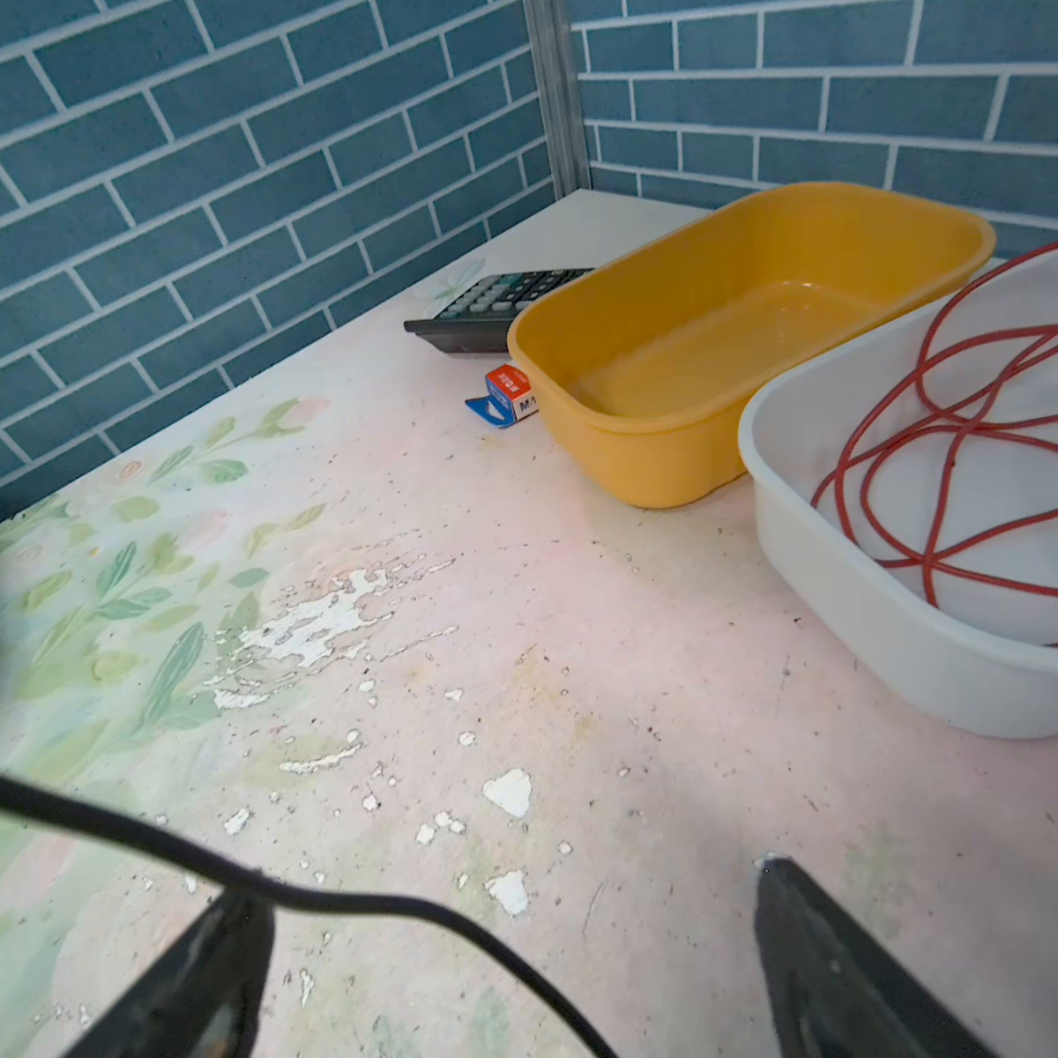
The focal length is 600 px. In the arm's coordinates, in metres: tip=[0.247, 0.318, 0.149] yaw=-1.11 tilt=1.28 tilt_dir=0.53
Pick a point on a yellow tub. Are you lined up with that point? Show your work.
Yellow tub: pixel (648, 350)
Spot straight below the gripper: (604, 1053)
Gap right in the image: about 0.080 m
Gap up in the image: about 0.362 m
Image right, in the arm's axes = (cos(yaw), sin(yaw)) = (cos(-1.11), sin(-1.11)) = (0.445, -0.896)
Image up, in the arm's axes = (-sin(yaw), cos(yaw)) = (0.896, 0.445)
Move = gap right * image right + gap up * image up = 0.080 * (0.445, -0.896) + 0.362 * (0.896, 0.445) = (0.360, 0.089) m
Goal = tip + move = (0.247, 0.318) + (0.360, 0.089) = (0.607, 0.407) m
Length of the move = sqrt(0.360^2 + 0.089^2) = 0.371 m
Lined up (within 0.02 m)? 0.371 >= 0.02, so no
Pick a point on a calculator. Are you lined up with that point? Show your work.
Calculator: pixel (472, 324)
Spot straight below the gripper: (604, 1053)
Gap right in the image: about -0.041 m
Gap up in the image: about 0.394 m
Image right, in the arm's axes = (cos(yaw), sin(yaw)) = (cos(-1.11), sin(-1.11)) = (0.445, -0.896)
Image up, in the arm's axes = (-sin(yaw), cos(yaw)) = (0.896, 0.445)
Move = gap right * image right + gap up * image up = -0.041 * (0.445, -0.896) + 0.394 * (0.896, 0.445) = (0.335, 0.212) m
Goal = tip + move = (0.247, 0.318) + (0.335, 0.212) = (0.582, 0.530) m
Length of the move = sqrt(0.335^2 + 0.212^2) = 0.396 m
Lined up (within 0.02 m)? 0.396 >= 0.02, so no
